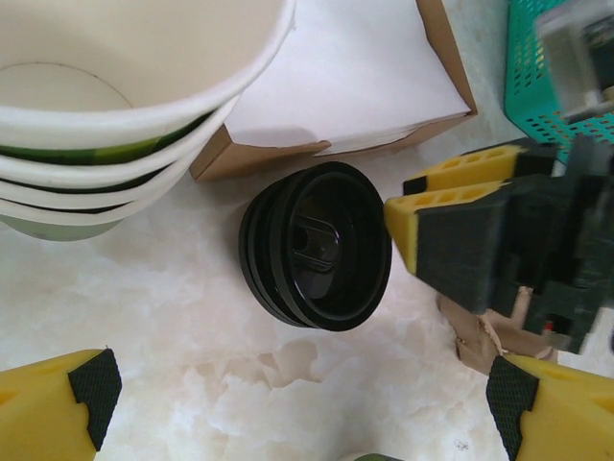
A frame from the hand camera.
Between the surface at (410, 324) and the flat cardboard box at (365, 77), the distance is 17.9 centimeters.
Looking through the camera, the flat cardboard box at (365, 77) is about 25.2 centimeters away.
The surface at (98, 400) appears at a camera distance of 8.7 centimeters.
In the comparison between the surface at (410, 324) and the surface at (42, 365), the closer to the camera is the surface at (42, 365).
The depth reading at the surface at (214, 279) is 21.5 centimeters.
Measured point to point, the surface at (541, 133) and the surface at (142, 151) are 45.9 centimeters apart.
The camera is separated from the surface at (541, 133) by 41.1 centimeters.
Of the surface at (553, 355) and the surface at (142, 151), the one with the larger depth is the surface at (553, 355).
